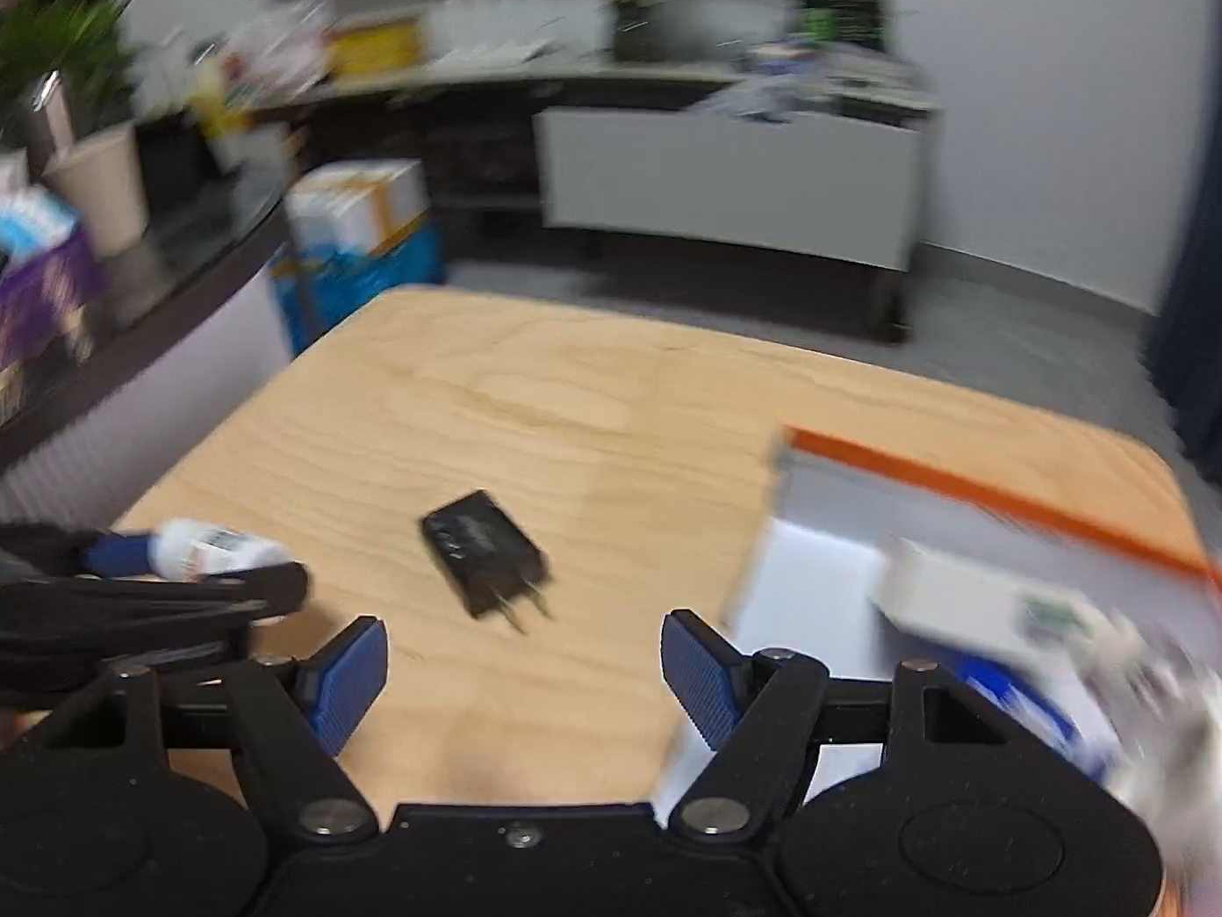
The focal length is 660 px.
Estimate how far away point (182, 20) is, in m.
1.450
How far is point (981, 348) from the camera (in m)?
1.027
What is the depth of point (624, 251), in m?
1.370
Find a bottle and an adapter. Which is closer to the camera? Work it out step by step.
Bottle: at (218, 547), depth ≈ 21.1 cm
Adapter: at (485, 560), depth ≈ 24.5 cm
Comparison: 21.1 < 24.5
Closer: bottle
